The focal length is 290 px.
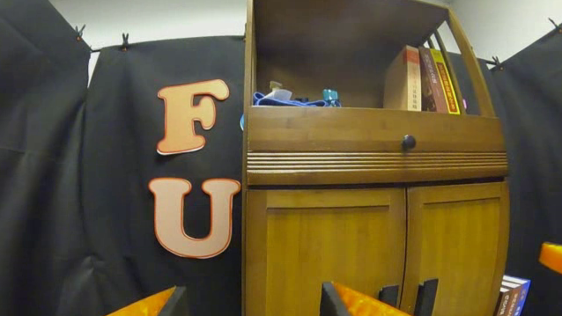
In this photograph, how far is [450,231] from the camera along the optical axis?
1.551ft

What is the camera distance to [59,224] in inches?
27.53

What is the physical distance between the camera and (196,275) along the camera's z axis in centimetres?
92.7

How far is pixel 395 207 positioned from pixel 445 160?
6.04 inches

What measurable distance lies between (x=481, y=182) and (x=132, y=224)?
1133 mm

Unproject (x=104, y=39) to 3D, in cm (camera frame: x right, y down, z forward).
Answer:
(-90.9, -72.4, 114.6)

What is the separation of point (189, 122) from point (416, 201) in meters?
0.87

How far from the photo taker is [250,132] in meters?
0.49

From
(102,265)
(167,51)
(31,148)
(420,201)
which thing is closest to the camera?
(420,201)

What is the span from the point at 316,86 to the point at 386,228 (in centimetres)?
68.1

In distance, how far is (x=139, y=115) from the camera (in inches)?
41.28

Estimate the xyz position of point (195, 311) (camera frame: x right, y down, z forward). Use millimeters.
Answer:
(-314, 673, 899)

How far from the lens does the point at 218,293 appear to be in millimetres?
919

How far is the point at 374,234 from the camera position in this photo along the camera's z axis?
47.0cm

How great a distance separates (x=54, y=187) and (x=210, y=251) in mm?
614

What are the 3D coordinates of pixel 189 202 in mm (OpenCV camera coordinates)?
(-330, 183, 976)

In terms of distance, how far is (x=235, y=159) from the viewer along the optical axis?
1.02 m

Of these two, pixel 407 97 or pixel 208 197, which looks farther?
pixel 208 197

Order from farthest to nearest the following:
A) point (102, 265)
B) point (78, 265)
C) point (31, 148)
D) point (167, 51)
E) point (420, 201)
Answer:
point (167, 51), point (102, 265), point (78, 265), point (31, 148), point (420, 201)

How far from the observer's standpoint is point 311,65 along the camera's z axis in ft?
3.33

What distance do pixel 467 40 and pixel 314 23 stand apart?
487 millimetres

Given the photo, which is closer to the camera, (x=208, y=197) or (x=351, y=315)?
(x=351, y=315)
